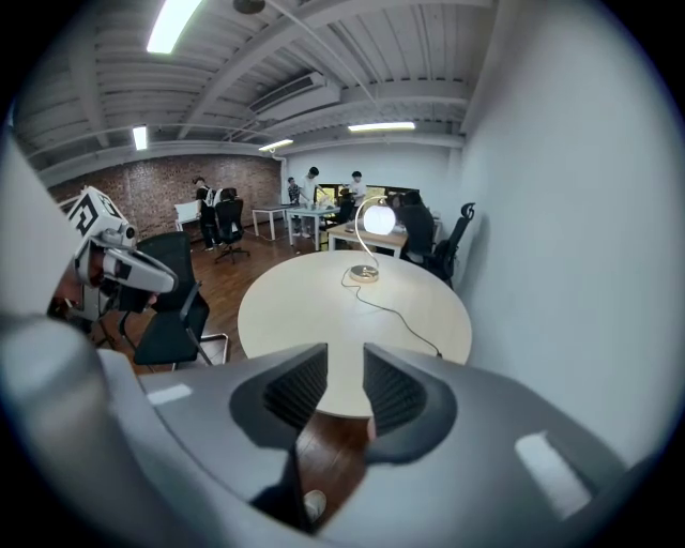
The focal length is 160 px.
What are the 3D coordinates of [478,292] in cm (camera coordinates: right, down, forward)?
(102.4, 18.5, 102.3)

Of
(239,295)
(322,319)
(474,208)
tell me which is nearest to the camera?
(322,319)

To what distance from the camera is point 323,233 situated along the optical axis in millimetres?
3476

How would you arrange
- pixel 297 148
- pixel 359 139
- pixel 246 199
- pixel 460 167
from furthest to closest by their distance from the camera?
pixel 246 199 → pixel 297 148 → pixel 359 139 → pixel 460 167

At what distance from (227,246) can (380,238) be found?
123.10 inches

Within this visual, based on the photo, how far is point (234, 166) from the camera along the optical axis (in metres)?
3.588

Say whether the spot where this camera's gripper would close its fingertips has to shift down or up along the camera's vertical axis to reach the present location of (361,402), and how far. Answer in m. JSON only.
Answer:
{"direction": "down", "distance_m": 0.247}

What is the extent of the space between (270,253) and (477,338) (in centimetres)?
315.6

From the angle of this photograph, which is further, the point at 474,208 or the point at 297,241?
the point at 297,241

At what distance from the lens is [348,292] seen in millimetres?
681

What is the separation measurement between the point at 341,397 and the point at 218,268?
291.0 centimetres

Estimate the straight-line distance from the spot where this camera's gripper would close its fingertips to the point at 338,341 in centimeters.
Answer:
38.4

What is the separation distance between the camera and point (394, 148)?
3.108 meters

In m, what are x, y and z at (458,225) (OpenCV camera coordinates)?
(1.142, -0.438, 1.404)

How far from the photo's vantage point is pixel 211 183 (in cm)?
322.4

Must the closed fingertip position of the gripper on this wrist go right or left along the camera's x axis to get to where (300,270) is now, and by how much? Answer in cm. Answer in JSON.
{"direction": "left", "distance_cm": 23.4}

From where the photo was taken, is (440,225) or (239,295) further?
(440,225)

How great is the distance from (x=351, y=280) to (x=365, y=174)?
3821mm

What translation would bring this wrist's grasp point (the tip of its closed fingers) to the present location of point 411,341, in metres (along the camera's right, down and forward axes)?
(0.211, 0.173, 0.345)

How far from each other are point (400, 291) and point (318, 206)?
8.917 ft

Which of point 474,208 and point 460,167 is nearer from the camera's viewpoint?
point 474,208

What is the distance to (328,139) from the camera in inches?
126.17

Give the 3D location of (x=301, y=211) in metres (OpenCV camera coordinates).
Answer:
(-0.825, -1.072, 2.864)

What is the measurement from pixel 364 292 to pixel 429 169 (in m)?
3.597

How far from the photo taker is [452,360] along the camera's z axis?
14.97 inches

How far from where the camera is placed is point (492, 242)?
0.945m

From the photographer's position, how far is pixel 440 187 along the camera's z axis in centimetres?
293.4
